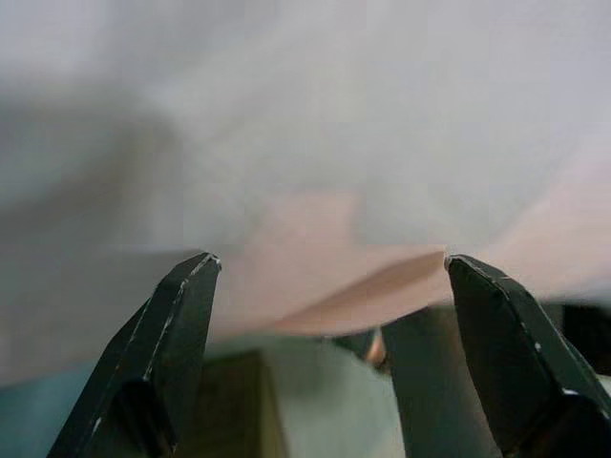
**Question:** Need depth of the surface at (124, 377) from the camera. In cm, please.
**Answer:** 6.6 centimeters.

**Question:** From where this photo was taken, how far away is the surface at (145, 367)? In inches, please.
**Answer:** 2.7 inches.

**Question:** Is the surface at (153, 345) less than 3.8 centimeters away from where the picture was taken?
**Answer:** No.

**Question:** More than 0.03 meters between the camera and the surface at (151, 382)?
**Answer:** Yes.

